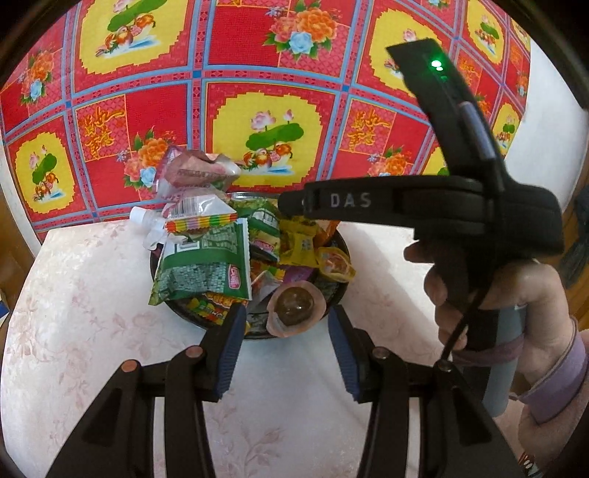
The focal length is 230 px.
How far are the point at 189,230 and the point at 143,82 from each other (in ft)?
0.506

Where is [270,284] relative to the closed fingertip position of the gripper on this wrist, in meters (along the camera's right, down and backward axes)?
(-0.010, -0.011, -0.025)

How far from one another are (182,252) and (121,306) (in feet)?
0.279

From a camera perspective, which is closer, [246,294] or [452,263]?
[452,263]

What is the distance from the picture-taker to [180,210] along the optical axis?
0.146 metres

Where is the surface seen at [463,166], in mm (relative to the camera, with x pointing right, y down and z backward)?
(68, -32, -61)

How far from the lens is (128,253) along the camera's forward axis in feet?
0.590

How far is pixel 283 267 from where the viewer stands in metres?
0.161

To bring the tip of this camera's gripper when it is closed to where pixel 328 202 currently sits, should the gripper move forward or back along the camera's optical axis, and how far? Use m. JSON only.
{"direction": "back", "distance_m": 0.041}

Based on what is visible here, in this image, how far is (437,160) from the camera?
26.6 cm

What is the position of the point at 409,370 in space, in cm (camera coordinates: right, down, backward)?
(4.8, 4.6, -6.8)

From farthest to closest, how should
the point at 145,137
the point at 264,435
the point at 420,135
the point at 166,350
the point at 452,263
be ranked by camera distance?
the point at 420,135 → the point at 145,137 → the point at 166,350 → the point at 264,435 → the point at 452,263

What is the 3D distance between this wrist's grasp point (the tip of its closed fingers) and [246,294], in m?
0.025

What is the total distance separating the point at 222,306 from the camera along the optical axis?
0.135 metres

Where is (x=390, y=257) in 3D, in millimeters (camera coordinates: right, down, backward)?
(117, 8, -230)

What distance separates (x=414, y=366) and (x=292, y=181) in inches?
8.98

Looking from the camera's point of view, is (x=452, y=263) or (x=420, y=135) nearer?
(x=452, y=263)

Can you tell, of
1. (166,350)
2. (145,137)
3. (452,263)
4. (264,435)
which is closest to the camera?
(452,263)

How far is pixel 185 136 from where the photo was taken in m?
0.186

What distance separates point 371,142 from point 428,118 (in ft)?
0.623

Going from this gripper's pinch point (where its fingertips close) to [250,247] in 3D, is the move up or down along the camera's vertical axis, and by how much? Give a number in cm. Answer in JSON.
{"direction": "up", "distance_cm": 3.7}

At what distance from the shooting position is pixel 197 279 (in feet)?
0.409

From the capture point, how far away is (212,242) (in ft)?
0.428

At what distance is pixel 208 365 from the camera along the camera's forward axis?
7.1cm

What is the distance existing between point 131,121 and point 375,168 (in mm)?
290

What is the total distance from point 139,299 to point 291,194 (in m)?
0.147

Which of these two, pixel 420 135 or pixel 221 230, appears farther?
pixel 420 135
